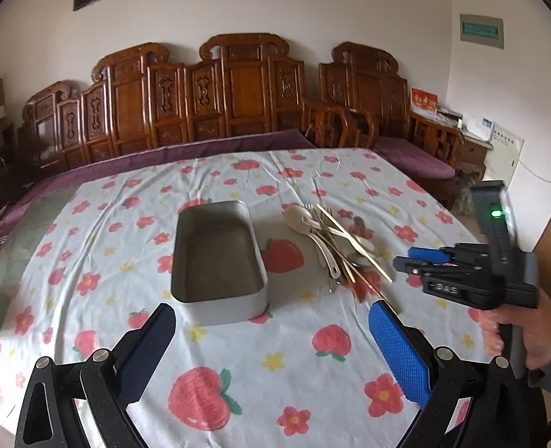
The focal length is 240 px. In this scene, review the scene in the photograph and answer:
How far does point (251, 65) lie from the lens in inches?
45.89

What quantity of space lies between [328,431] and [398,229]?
1.321 ft

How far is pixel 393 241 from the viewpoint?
42.3 centimetres

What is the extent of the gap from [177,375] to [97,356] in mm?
215

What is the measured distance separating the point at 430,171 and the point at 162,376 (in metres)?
1.303

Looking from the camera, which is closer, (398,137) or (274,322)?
(274,322)

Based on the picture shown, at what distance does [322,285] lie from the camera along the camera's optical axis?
13.48 inches

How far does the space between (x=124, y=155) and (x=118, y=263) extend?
1.148 metres

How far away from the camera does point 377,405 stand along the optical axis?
7.66 inches

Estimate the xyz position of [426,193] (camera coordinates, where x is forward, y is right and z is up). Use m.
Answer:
(0.596, 0.441, 0.094)

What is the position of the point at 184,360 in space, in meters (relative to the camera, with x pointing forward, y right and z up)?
(0.240, -0.110, -0.164)

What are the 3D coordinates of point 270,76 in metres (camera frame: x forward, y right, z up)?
(1.205, -0.025, 0.864)

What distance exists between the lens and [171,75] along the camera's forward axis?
3.574 ft

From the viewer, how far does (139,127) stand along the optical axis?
45.88 inches

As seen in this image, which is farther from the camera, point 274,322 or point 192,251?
point 192,251

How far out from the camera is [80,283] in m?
0.316

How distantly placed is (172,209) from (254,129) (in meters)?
0.985

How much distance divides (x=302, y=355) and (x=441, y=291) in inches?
6.85

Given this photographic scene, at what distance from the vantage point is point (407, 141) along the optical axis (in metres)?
1.398

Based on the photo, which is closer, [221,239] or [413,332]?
[413,332]

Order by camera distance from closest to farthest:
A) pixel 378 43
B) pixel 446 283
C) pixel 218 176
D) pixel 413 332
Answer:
pixel 413 332 → pixel 446 283 → pixel 218 176 → pixel 378 43

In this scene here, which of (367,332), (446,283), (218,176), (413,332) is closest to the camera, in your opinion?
(413,332)

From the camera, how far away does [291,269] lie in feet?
1.203
